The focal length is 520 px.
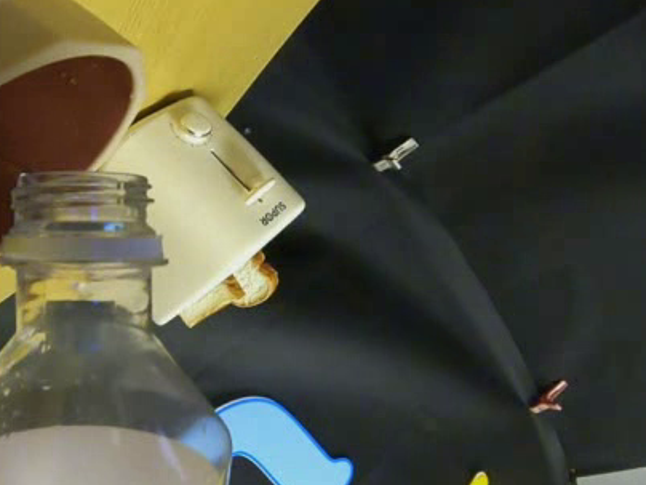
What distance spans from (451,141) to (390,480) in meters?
0.742

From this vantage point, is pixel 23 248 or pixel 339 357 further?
pixel 339 357

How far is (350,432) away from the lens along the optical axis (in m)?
0.859

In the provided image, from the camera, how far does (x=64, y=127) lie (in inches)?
4.76

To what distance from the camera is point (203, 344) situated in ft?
2.491

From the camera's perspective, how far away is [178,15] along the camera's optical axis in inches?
13.71

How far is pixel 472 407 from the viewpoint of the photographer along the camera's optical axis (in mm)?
1084

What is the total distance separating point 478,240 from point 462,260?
0.220ft

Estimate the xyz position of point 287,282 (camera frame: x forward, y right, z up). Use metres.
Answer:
(0.901, -0.062, -0.078)

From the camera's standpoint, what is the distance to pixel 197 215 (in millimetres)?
418

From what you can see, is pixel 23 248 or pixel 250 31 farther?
pixel 250 31

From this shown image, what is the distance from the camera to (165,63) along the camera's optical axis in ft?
1.293

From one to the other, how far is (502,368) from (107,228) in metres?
1.258

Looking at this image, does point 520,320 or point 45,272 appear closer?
point 45,272

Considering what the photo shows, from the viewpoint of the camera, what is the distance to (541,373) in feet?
4.031

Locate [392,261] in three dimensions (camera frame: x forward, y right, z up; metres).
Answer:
(1.084, 0.146, -0.040)

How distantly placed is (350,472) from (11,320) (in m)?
0.624
